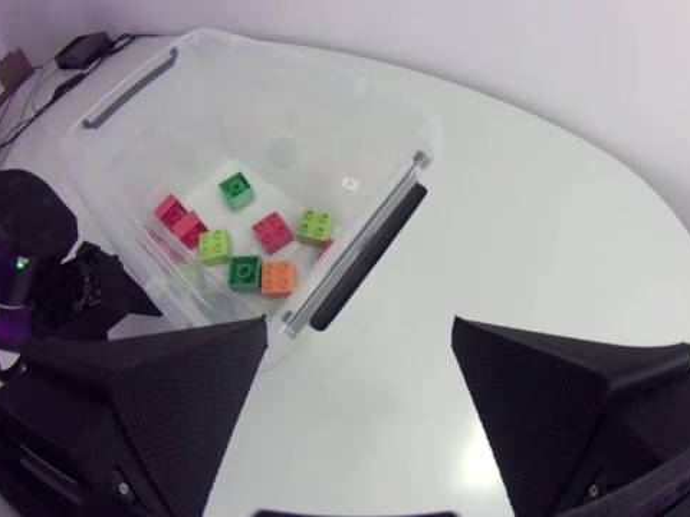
Operator: Which is the more distant of the point at (561, 96) and the container @ (347, 99)?
Robot: Farther: the point at (561, 96)
Operator: Need to know if the point at (423, 473) is further from the camera than the point at (631, 157). (yes/no)
Robot: No.
Operator: Please report the distance between the lens and the point at (387, 454).
Robot: That's 26.1cm.
